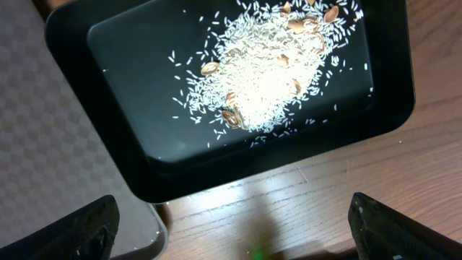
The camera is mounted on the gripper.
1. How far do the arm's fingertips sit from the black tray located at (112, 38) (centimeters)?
About 20.4 cm.
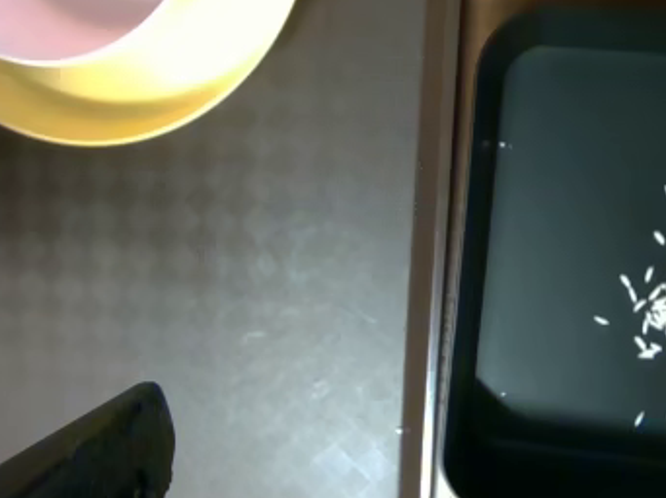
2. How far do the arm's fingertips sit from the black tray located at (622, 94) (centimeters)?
About 18.4 cm.
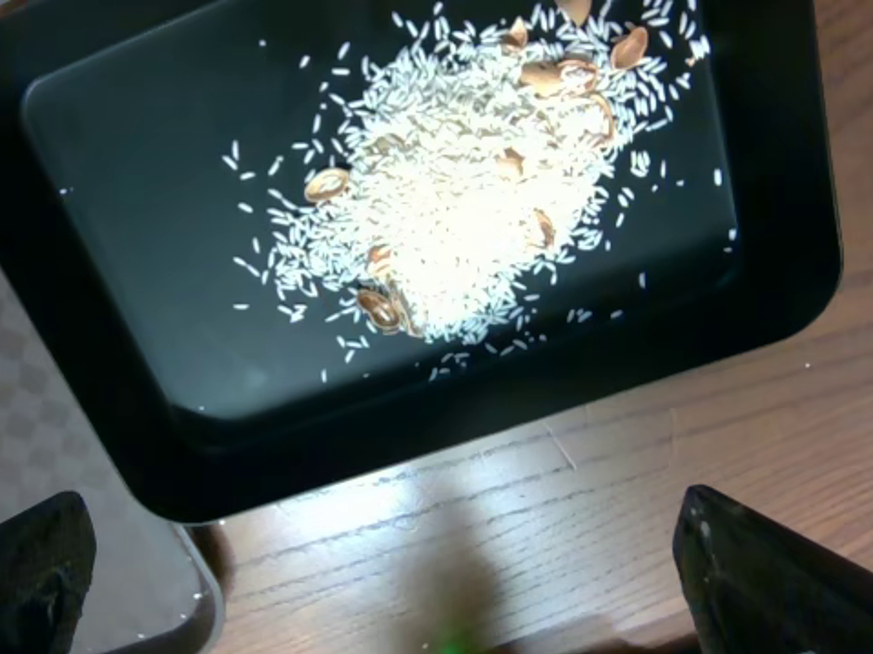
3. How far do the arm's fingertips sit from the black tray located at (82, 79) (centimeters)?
About 20.6 cm.
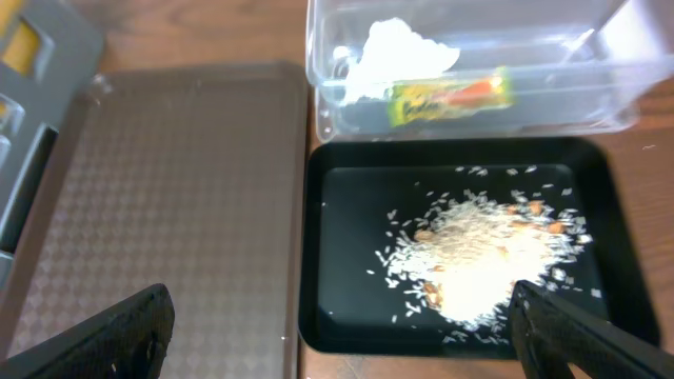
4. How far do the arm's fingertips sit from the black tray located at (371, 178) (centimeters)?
About 26.8 cm.
